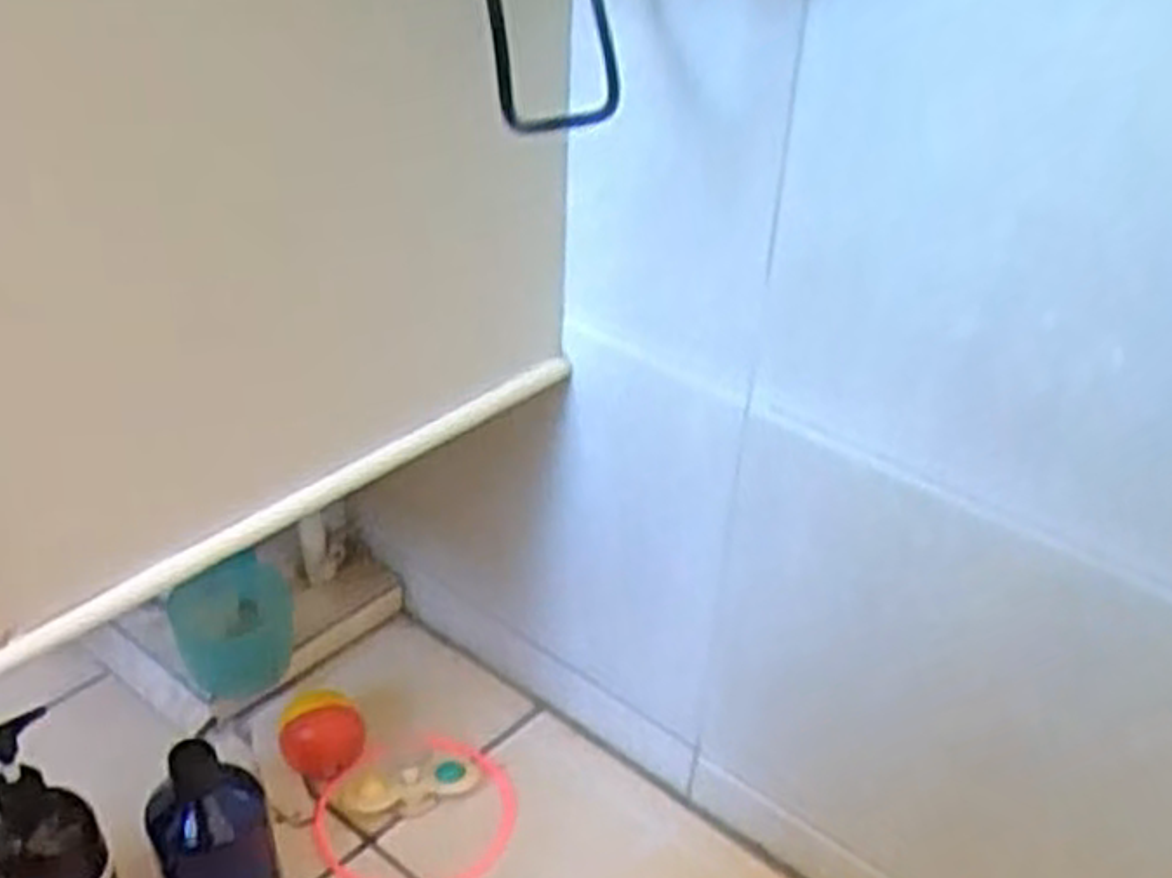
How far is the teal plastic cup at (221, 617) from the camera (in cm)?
103.3
